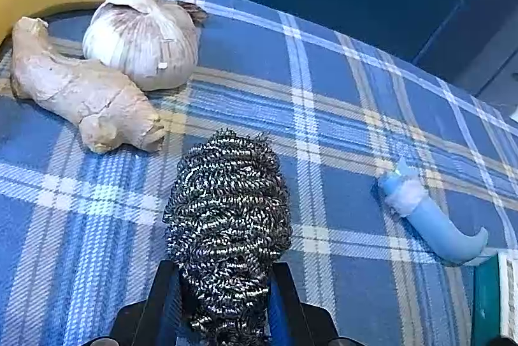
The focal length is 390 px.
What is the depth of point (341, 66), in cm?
24.9
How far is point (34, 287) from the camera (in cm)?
11.3
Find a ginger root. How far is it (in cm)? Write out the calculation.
Location: (110, 113)
Edge pixels: (63, 117), (102, 63)
Span in the image = √((102 − 63)² + (117 − 63)²) = 67 px
Physical span ≈ 2.6 cm
Depth = focal length × physical span ÷ span in the image = 390 × 2.6 ÷ 67 = 15.1 cm
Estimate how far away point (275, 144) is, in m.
0.187
